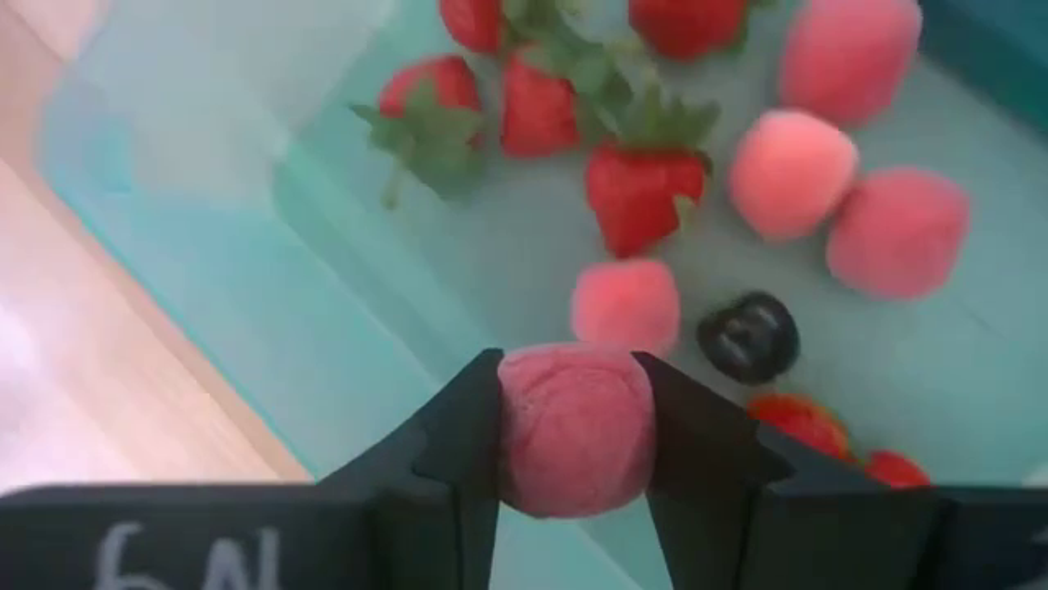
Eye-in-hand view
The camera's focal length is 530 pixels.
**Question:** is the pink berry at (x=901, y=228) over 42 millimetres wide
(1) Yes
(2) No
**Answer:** 2

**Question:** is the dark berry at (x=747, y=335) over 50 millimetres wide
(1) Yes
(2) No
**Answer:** 2

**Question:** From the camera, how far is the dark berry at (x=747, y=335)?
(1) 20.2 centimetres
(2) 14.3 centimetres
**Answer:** 2

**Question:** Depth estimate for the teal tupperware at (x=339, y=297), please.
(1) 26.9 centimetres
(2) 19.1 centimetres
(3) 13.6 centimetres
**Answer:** 2

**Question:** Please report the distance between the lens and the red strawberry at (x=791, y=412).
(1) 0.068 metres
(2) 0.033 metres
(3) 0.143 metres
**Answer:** 3

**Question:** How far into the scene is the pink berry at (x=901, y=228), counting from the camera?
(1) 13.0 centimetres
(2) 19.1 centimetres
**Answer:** 1

